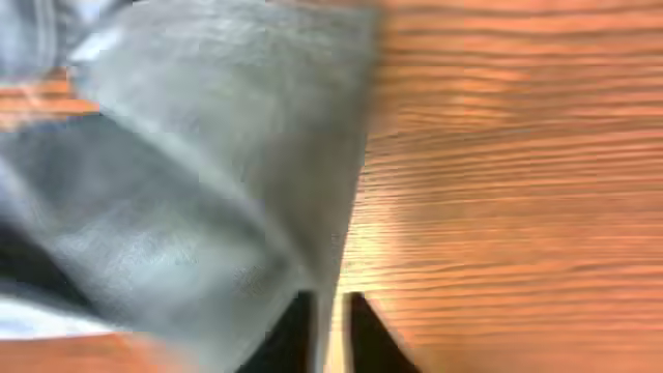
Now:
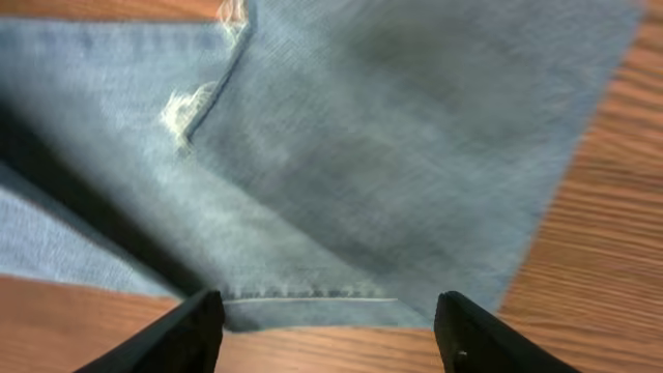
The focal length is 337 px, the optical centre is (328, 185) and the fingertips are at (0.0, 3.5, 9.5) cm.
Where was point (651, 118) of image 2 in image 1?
[452, 85]
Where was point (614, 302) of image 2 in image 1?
[494, 237]
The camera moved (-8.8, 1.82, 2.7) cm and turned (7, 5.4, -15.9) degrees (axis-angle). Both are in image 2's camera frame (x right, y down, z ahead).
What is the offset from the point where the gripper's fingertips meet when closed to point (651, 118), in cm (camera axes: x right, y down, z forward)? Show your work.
Match in image 1: (452, 85)
Lens distortion: small
With the camera's turn undone = (452, 85) rotated by (-7, -5.4, 15.9) degrees = (431, 162)
Parallax in x = 431 − 651 = -220 px
Pixels from centre = 431 − 328 = 103 px
Depth = (focal length × move right − pixels from centre × move ahead) / parallax = (337 × (-8.8) − 103 × 2.7) / (-220) = (-2965.6 − 278.1) / (-220) = -3243.7 / (-220) = 14.7 cm
Right of the camera = (x − centre x) × depth / focal length = (651 − 328) × 14.7 / 337 = 14.1 cm
Down from the camera = (y − centre y) × depth / focal length = (118 − 185) × 14.7 / 337 = -2.9 cm
Offset = (right, down, depth) − fingertips = (14.1, -2.9, 14.7) − (0.0, 3.5, 9.5) = (14.1, -6.4, 5.2) cm
Would the fingertips close on that exact spot? no
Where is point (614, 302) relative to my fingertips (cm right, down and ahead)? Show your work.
Match in image 1: (494, 237)
Lens distortion: small
With the camera's turn undone = (494, 237) rotated by (-7, -5.4, 15.9) degrees = (436, 316)
Parallax in x = 436 − 614 = -178 px
Pixels from centre = 436 − 328 = 108 px
Depth = (focal length × move right − pixels from centre × move ahead) / parallax = (337 × (-8.8) − 108 × 2.7) / (-178) = (-2965.6 − 291.6) / (-178) = -3257.2 / (-178) = 18.3 cm
Right of the camera ≈ 15.7 cm
Down from the camera ≈ 6.4 cm
Offset = (right, down, depth) − fingertips = (15.7, 6.4, 18.3) − (0.0, 3.5, 9.5) = (15.7, 2.9, 8.8) cm
Would the fingertips close on that exact spot? no
